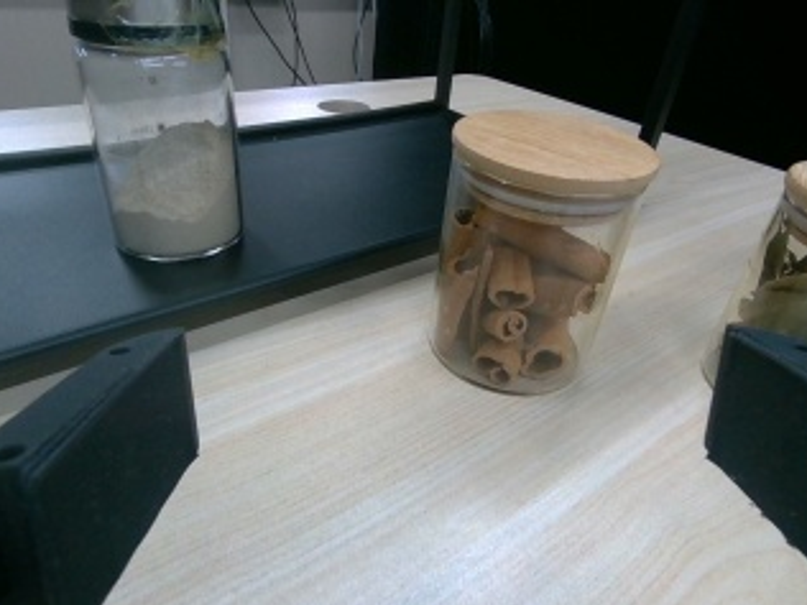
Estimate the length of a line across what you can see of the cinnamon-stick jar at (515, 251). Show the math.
True size ≈ 6.0 cm
Opposite edges: (443, 243), (618, 263)
Size in the image = √((618 - 443)² + (263 - 243)²) = 176 px
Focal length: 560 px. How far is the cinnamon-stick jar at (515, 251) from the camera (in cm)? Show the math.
Depth = focal length × true size / size in the image = 560 × 6.0 / 176 = 19.1 cm
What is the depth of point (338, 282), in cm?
26.9
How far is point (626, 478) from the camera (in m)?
0.18
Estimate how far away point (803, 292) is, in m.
0.18
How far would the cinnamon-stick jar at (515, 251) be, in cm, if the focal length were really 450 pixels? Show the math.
Depth = focal length × true size / size in the image = 450 × 6.0 / 176 = 15.3 cm
